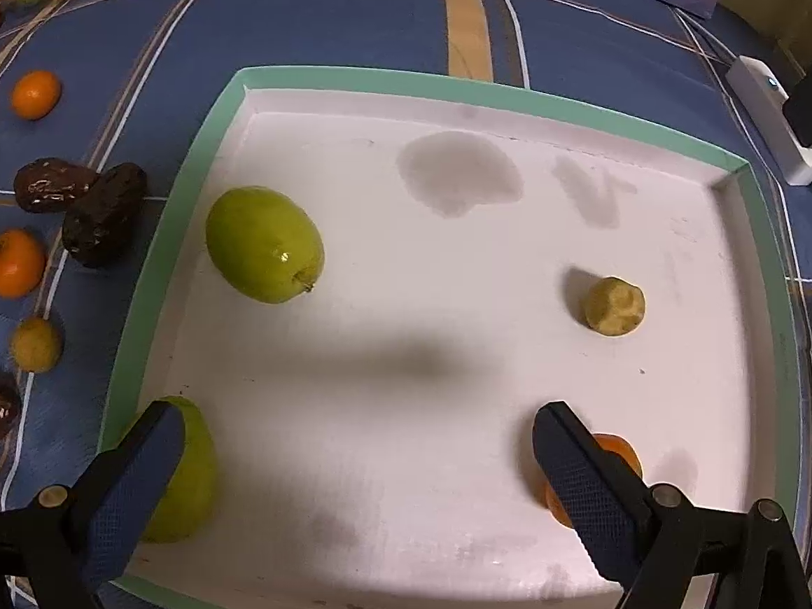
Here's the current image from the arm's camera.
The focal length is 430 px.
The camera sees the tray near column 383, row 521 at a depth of 13.7 cm.
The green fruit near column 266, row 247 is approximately 4.8 cm in width.
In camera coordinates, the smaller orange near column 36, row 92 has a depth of 21.5 cm.
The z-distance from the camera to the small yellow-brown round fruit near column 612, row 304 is 14.3 cm.
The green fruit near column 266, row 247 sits 14.2 cm from the camera.
